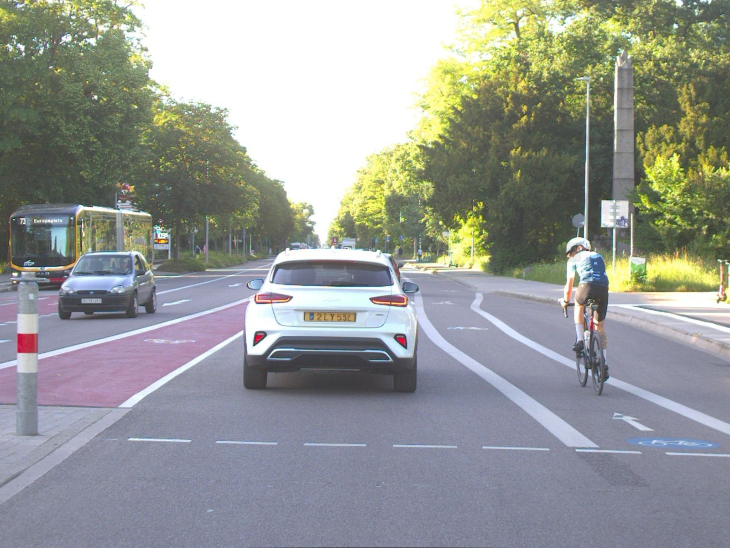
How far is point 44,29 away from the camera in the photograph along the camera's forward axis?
250ft

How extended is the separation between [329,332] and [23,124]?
62500 millimetres

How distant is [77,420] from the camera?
13354mm

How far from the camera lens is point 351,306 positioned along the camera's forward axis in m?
15.1

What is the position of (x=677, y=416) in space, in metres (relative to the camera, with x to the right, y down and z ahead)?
(2.99, 1.35, 14.97)

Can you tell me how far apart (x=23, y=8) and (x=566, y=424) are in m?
64.9

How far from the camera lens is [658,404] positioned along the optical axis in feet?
52.1

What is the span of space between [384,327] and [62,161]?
219 ft

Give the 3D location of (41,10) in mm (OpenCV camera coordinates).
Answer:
(-16212, -13138, 78403)

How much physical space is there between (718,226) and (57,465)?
232ft

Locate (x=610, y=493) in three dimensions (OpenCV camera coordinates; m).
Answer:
(1.57, 1.39, 9.99)

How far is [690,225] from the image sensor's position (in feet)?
260

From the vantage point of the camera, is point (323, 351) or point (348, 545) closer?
point (348, 545)

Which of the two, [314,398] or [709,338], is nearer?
[314,398]

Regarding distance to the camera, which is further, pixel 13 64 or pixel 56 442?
pixel 13 64

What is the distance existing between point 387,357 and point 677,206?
2624 inches

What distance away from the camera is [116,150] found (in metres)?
77.5

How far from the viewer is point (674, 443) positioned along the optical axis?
1267 cm

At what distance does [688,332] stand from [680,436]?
51.5 feet

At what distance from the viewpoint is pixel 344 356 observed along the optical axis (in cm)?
1503

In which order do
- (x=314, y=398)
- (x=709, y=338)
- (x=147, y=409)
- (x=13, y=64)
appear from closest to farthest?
(x=147, y=409) < (x=314, y=398) < (x=709, y=338) < (x=13, y=64)

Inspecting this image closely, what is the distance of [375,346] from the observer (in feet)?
49.5

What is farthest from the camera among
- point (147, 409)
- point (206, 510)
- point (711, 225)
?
point (711, 225)
